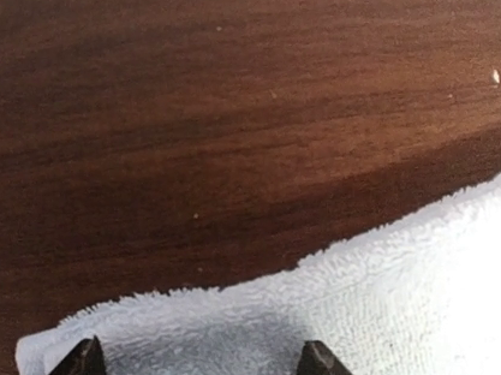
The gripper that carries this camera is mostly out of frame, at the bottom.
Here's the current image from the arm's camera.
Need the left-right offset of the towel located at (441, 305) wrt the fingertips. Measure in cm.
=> 6.7 centimeters right, more or less.
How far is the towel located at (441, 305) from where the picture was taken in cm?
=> The towel located at (441, 305) sits about 9.4 centimeters away.
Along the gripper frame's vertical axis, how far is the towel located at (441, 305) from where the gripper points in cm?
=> You need 0.9 centimeters up.
